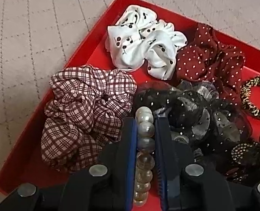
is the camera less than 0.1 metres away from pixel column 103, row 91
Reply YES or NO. NO
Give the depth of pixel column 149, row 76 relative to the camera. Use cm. Depth: 22.7 centimetres.
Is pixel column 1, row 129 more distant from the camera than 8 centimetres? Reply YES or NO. YES
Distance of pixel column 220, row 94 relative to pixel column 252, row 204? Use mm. Around 153 millimetres.
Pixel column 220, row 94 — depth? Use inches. Somewhere near 8.1 inches.
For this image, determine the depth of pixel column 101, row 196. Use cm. Depth: 7.8 centimetres.
